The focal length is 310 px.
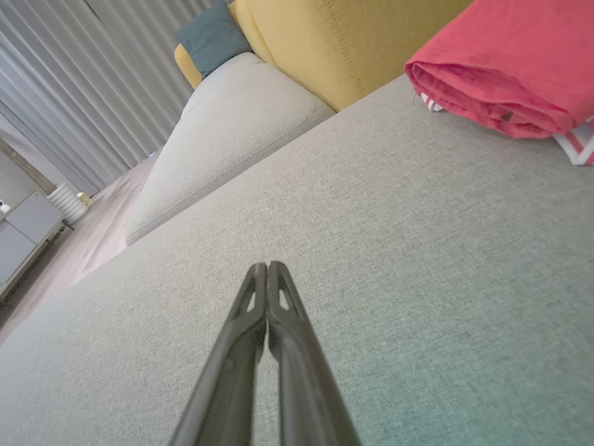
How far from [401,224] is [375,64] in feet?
1.388

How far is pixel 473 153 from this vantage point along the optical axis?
0.226m

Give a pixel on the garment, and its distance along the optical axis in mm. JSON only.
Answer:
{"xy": [537, 62], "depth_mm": 185}

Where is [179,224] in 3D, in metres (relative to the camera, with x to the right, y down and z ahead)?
(-0.160, 0.002, 0.403)

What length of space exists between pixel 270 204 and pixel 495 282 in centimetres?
19.8

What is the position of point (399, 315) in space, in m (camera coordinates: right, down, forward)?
(0.054, 0.050, 0.165)

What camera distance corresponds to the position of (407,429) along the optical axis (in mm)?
131

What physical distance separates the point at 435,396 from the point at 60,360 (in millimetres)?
364

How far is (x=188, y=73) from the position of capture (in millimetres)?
2631

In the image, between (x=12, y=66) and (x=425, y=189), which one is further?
(x=12, y=66)

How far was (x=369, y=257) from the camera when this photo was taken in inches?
7.87

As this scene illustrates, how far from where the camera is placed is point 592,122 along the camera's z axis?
0.577ft

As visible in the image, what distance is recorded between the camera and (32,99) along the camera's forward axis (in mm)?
3124

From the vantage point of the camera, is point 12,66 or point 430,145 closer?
point 430,145

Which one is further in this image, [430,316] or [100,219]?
[100,219]

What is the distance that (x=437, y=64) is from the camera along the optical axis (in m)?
0.225

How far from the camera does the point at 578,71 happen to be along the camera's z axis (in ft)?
0.562
